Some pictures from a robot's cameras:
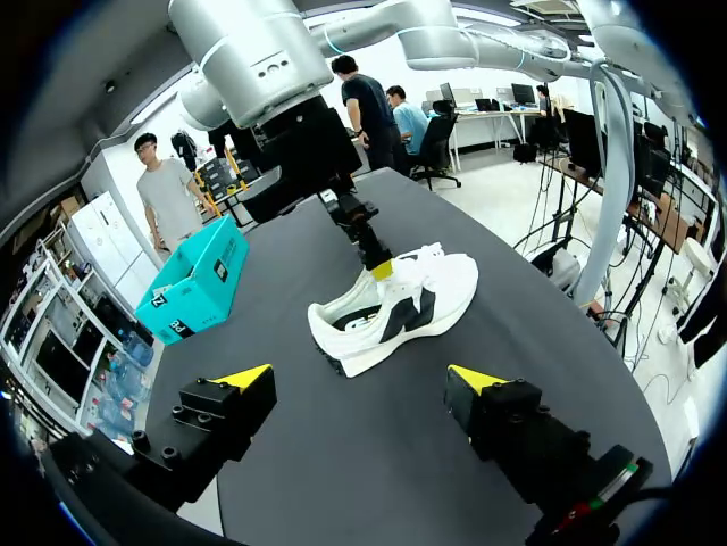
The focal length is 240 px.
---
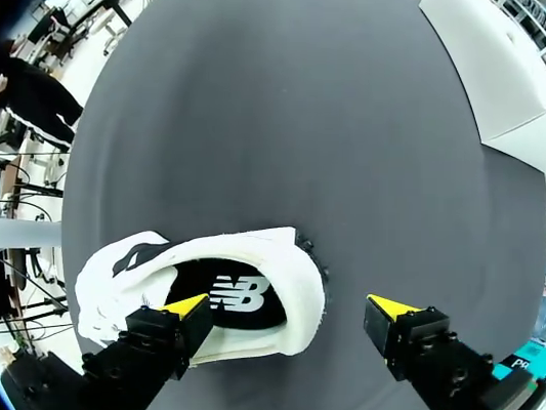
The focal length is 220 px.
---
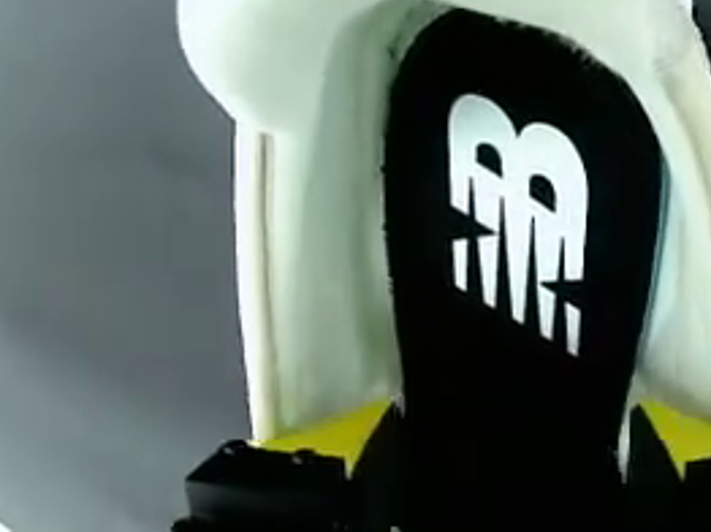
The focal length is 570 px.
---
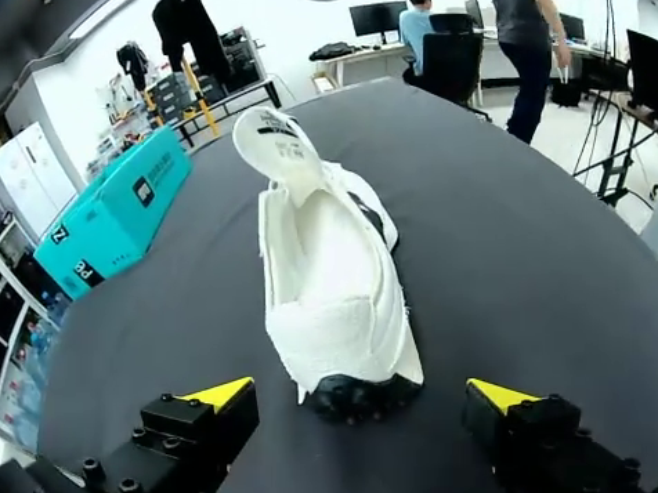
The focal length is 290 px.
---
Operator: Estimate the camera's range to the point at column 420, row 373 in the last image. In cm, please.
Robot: 18.6 centimetres.
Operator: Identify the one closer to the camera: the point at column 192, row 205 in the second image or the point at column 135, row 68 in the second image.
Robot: The point at column 192, row 205 in the second image is the nearer one.
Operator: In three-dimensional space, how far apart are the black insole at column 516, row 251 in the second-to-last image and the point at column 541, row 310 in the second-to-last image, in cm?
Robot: 1.4 centimetres or so.
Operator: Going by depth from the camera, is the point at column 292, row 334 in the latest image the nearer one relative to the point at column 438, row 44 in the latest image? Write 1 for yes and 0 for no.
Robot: 1
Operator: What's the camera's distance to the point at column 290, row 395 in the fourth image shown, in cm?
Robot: Depth: 20.8 centimetres.
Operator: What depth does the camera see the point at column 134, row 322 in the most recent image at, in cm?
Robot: The depth is 33.8 centimetres.
